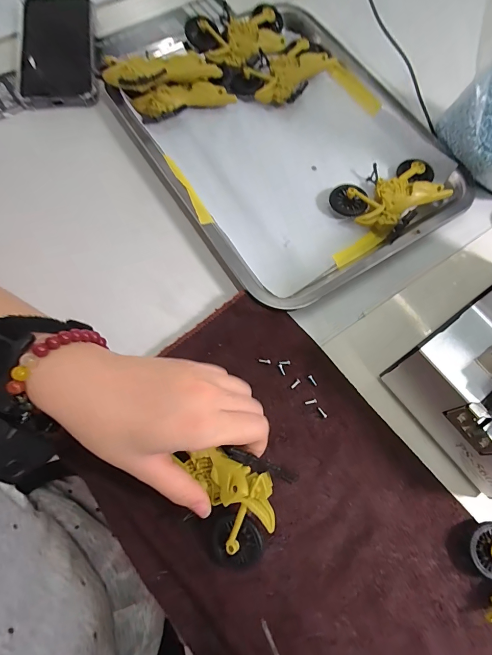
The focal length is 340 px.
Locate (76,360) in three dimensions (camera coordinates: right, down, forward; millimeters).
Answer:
(-99, 22, 216)

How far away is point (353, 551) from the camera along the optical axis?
0.751ft

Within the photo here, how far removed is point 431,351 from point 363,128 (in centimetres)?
29.5

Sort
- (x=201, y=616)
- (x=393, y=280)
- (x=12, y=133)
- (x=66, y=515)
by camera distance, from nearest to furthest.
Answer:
(x=201, y=616) → (x=393, y=280) → (x=66, y=515) → (x=12, y=133)

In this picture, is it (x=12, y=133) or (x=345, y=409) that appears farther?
(x=12, y=133)

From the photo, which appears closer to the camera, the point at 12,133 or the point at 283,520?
the point at 283,520

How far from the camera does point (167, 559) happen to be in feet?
0.75

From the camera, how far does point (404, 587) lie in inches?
8.57

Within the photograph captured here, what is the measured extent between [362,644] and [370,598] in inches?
1.09

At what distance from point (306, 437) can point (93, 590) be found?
246mm

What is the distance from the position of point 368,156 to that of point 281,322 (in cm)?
21.8

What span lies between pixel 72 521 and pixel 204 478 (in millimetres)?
219

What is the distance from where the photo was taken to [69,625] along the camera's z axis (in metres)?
0.26

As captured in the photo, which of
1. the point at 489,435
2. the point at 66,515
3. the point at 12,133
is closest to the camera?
the point at 489,435

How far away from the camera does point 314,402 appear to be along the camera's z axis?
274 millimetres

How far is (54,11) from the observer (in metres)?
0.47

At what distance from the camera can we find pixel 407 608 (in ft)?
0.69

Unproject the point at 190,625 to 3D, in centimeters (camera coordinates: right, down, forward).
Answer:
(-3.6, 20.6, 22.0)

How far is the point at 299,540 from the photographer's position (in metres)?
0.24

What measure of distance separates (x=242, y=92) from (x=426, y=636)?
0.53m

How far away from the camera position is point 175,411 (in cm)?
19.7

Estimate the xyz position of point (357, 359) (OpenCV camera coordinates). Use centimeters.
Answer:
(10.2, 3.2, 29.5)
